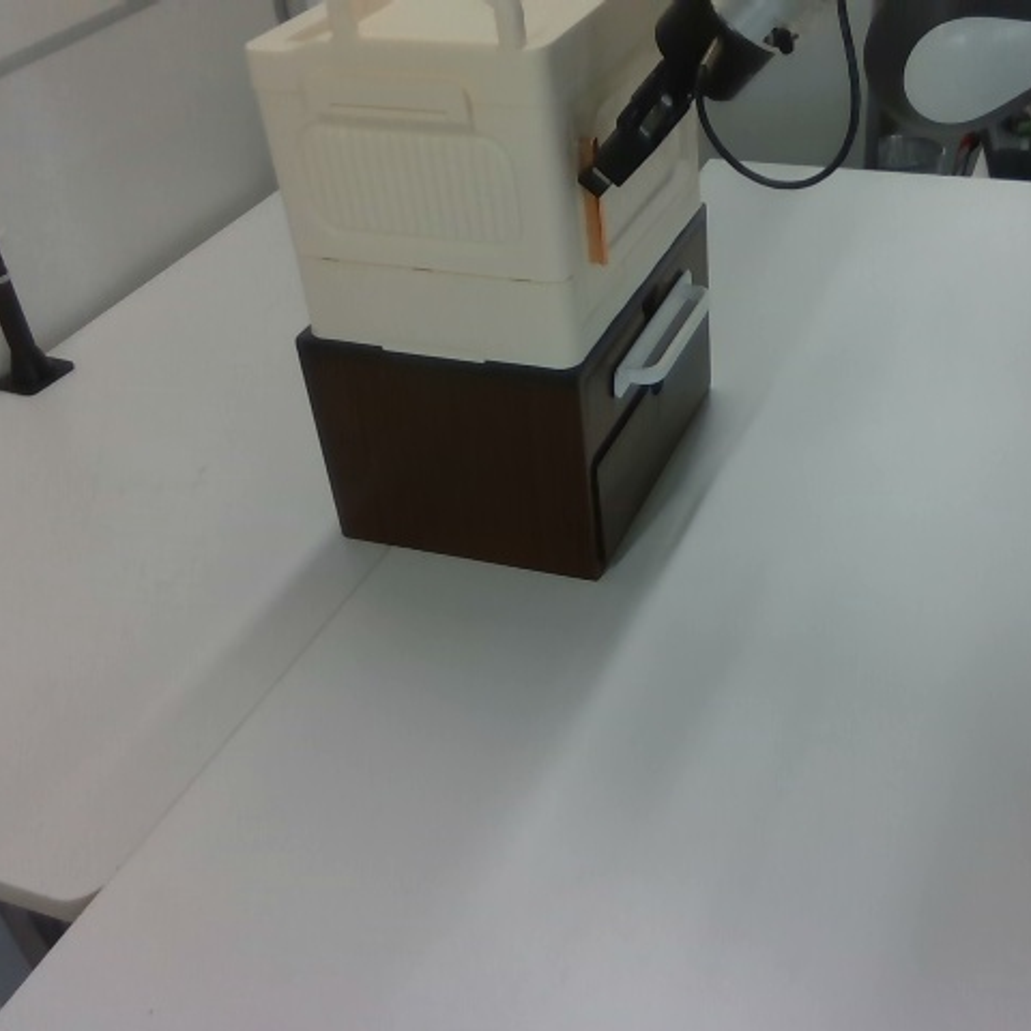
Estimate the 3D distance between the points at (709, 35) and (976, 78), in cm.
19.2
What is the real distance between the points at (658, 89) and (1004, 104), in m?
0.239
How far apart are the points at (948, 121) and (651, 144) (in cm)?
20.8
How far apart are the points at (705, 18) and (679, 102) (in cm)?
6.0
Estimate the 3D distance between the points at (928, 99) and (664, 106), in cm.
20.4
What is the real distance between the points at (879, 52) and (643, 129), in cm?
18.1
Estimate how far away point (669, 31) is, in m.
0.877
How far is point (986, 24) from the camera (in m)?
0.737
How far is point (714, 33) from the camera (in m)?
0.857
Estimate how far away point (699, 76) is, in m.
0.878
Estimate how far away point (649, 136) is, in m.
0.888
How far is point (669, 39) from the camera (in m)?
0.877
